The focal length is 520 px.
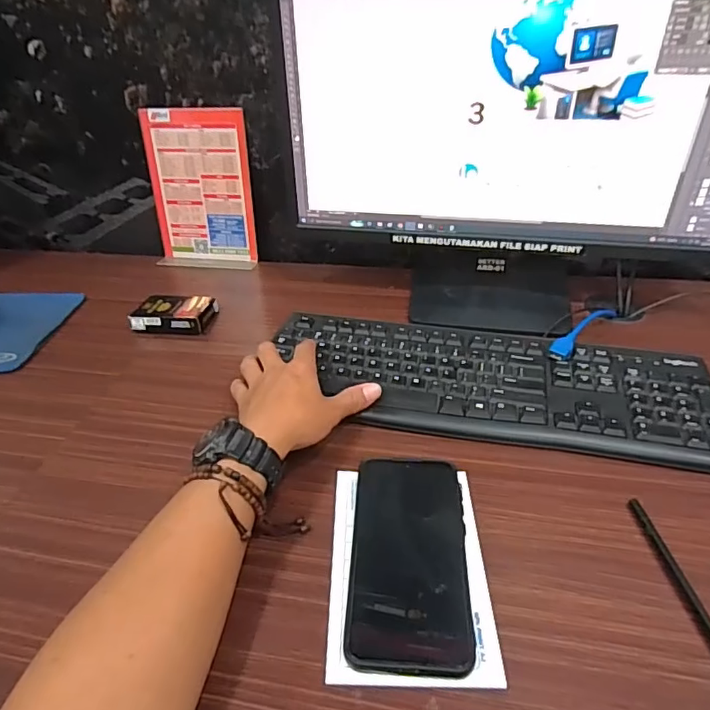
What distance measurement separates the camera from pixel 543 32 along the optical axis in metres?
0.492

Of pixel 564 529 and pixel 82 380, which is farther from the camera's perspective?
pixel 82 380

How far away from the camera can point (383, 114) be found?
1.867 feet

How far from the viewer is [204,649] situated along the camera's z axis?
1.000 ft

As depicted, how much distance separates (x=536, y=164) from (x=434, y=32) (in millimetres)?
169

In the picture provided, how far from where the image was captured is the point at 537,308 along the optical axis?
63.3cm

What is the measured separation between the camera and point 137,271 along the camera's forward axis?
791mm

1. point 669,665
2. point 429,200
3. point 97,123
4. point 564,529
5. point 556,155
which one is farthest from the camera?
point 97,123

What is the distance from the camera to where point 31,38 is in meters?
0.689

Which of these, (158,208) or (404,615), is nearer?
(404,615)

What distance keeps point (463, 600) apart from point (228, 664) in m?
0.154

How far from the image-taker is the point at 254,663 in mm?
328

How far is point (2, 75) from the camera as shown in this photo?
0.737 metres

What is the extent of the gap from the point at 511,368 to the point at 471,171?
224 millimetres

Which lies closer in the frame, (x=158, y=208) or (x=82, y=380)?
(x=82, y=380)

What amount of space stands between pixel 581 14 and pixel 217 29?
0.419m

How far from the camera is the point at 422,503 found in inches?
15.80

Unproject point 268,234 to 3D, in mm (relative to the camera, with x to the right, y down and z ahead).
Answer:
(-131, -182, 783)

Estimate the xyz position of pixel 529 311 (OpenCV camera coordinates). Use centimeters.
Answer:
(20.7, -5.3, 62.7)

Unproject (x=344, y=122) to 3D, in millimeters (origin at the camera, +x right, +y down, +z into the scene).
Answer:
(-13, -261, 583)

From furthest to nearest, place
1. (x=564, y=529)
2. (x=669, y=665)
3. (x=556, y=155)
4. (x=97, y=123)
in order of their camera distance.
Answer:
(x=97, y=123)
(x=556, y=155)
(x=564, y=529)
(x=669, y=665)

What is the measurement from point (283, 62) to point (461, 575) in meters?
0.525

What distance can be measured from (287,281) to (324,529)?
425 millimetres
